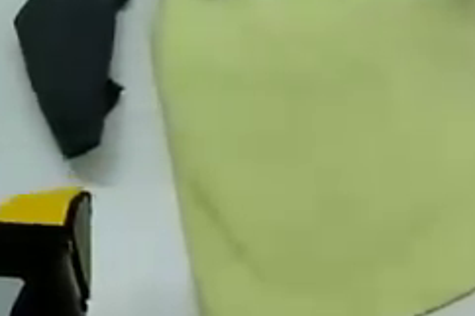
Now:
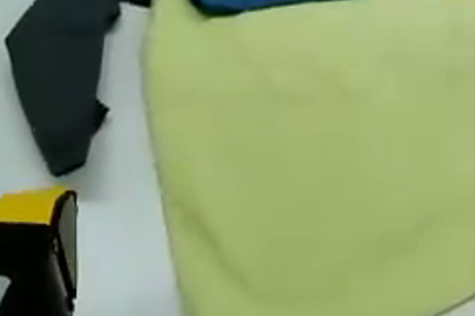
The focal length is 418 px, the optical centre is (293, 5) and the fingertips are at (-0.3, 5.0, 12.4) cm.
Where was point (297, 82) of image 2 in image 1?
[310, 61]
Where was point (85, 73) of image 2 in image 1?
[97, 52]
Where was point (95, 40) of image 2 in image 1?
[106, 18]
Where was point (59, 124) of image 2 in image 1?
[71, 103]
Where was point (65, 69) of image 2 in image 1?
[76, 48]
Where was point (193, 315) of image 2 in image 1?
[206, 302]
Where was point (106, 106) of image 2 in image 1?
[119, 85]
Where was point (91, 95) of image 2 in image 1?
[103, 74]
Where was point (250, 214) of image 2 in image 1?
[264, 197]
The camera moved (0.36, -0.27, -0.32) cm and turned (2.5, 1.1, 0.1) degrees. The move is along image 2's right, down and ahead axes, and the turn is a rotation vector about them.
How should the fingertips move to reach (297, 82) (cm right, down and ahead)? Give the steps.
Match in image 1: (310, 61)
Lens distortion: small
Corrected for the turn = (310, 61) rotated by (-2.5, -1.1, -0.1) degrees = (302, 80)
Disparity in x = 302 - 297 = 5 px, too small to triangulate
Depth by eye: about 25.9 cm
Right of the camera = (x - centre x) * depth / focal length = (297 - 293) * 25.9 / 418 = 0.2 cm
Down from the camera = (y - centre y) * depth / focal length = (82 - 5) * 25.9 / 418 = 4.8 cm
Offset = (right, down, depth) - fingertips = (0.2, 4.8, 25.9) - (-0.3, 5.0, 12.4) = (0.5, -0.2, 13.5) cm
If I closed now, would that point be between the fingertips? no
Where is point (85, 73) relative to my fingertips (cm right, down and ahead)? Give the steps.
Match in image 1: (97, 52)
Lens distortion: too large to triangulate
Depth by eye: about 21.8 cm
Right of the camera: about -12.1 cm
Down from the camera: about 4.0 cm
Offset = (right, down, depth) - fingertips = (-12.1, 4.0, 21.8) - (-0.3, 5.0, 12.4) = (-11.8, -1.0, 9.4) cm
If I closed now, would that point be between the fingertips? no
